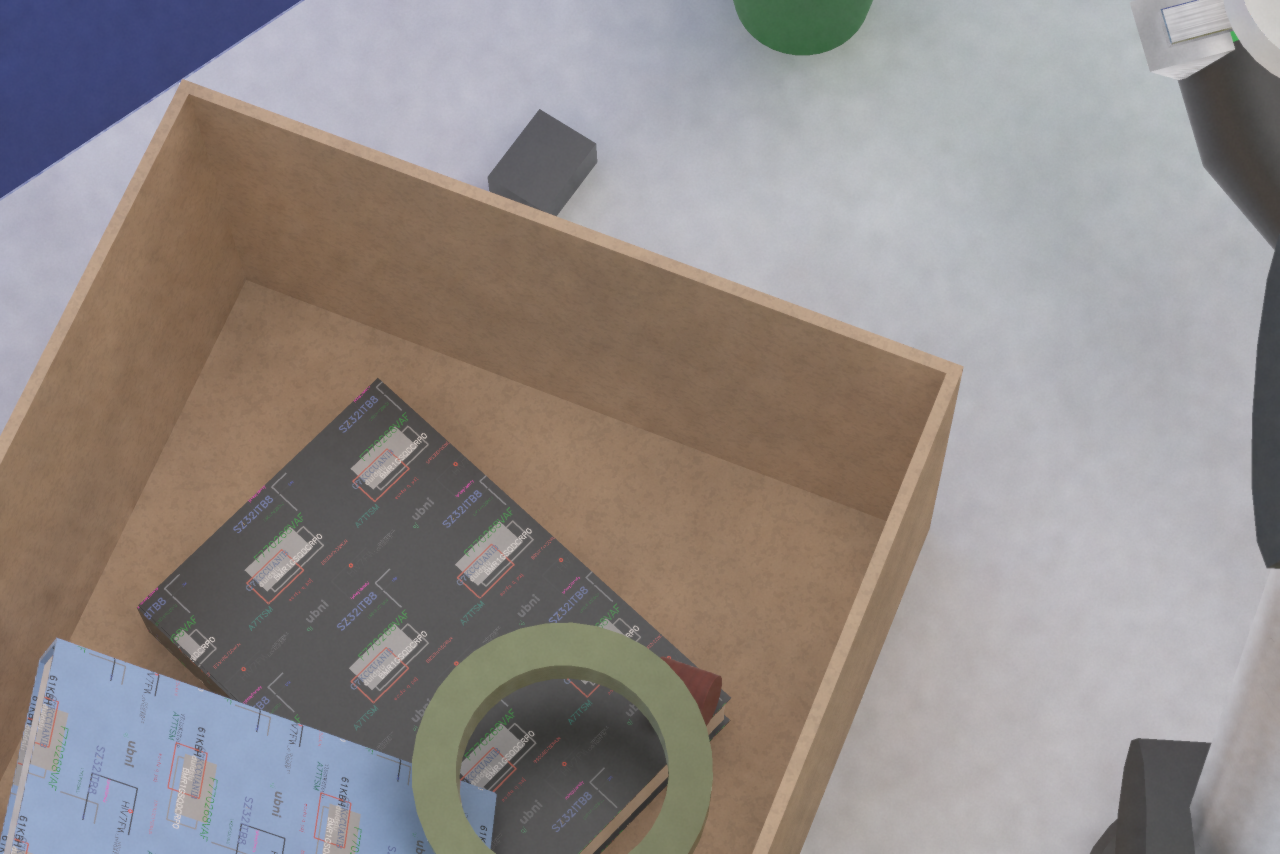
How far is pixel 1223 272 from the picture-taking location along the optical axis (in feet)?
4.403

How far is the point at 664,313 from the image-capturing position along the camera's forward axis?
1.197m

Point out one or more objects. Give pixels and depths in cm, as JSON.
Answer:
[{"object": "block", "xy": [544, 165], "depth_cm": 134.4}]

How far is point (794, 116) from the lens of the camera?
1.370 meters

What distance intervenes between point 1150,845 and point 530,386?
1.159ft

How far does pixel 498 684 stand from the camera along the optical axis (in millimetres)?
1181

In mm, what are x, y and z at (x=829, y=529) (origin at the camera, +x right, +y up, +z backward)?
(75, -40, -1301)

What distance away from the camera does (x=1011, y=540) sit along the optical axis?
1.302 meters

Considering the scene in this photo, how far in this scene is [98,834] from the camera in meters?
1.123

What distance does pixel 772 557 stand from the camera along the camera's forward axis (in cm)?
129.7

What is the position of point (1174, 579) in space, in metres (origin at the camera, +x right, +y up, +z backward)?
(0.210, -0.060, -1.295)

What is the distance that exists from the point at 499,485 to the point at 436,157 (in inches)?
5.85

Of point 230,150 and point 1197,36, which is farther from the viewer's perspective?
point 230,150

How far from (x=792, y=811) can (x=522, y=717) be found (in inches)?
5.98

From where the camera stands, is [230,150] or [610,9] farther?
[610,9]

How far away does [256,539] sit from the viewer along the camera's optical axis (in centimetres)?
126.9

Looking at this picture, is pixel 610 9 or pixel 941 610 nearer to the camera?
pixel 941 610

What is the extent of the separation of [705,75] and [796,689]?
0.270 m
